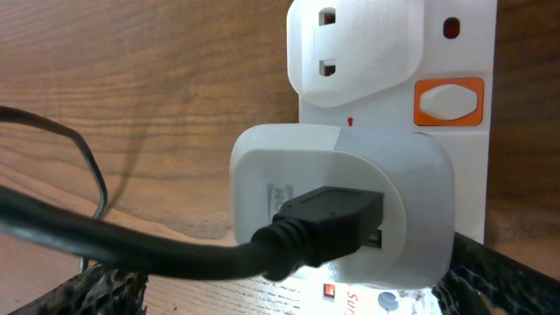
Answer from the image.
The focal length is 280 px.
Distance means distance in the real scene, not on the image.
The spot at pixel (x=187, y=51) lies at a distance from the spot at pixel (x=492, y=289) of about 174 millimeters.
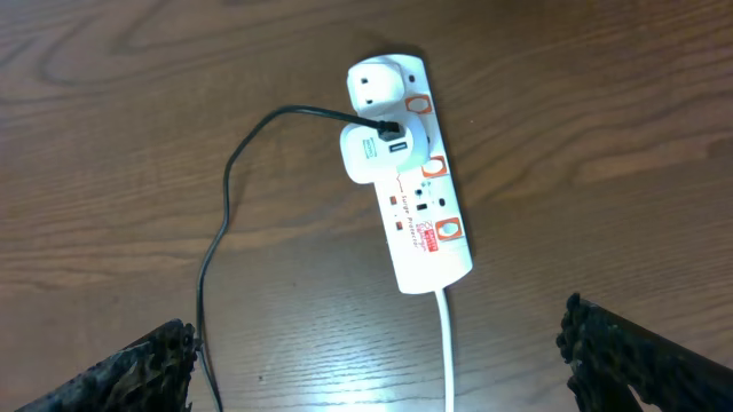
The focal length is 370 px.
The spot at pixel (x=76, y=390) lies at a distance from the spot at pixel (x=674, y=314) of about 392 millimeters.
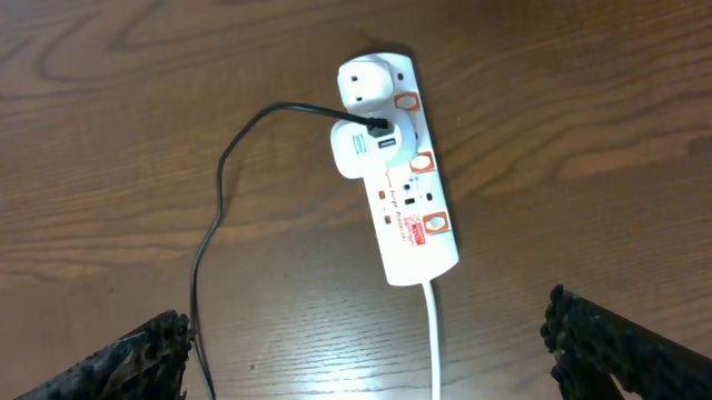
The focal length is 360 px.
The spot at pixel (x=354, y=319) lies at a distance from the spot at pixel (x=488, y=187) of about 178 millimeters.
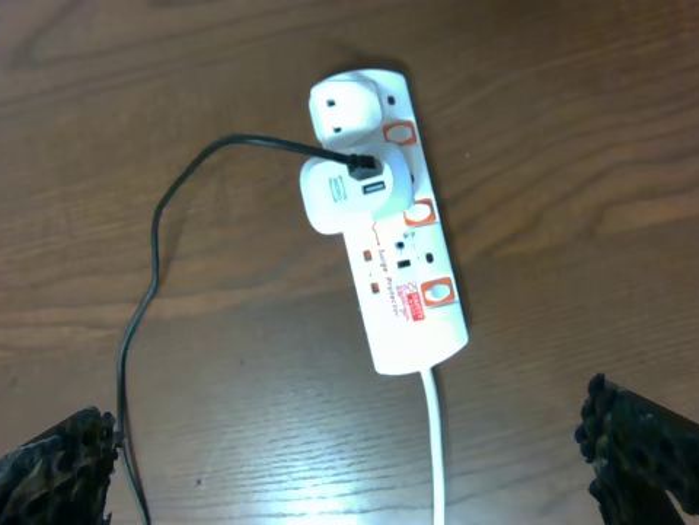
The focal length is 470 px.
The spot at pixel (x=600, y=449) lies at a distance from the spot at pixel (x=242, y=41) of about 362 millimeters.
